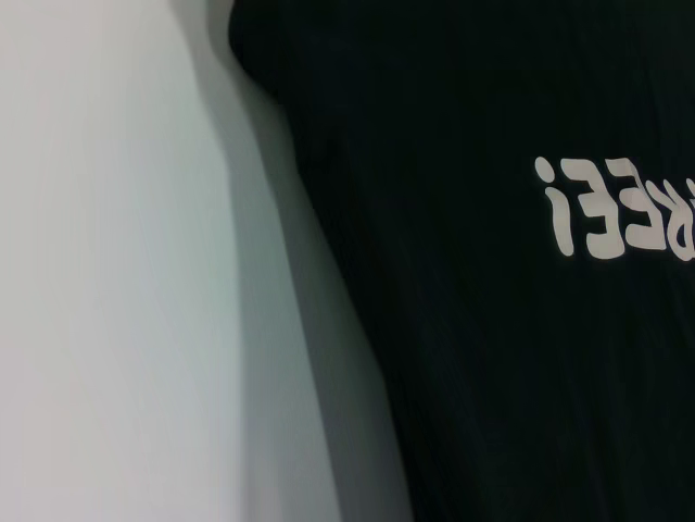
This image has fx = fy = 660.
### Locate any letters with one point.
(x=610, y=212)

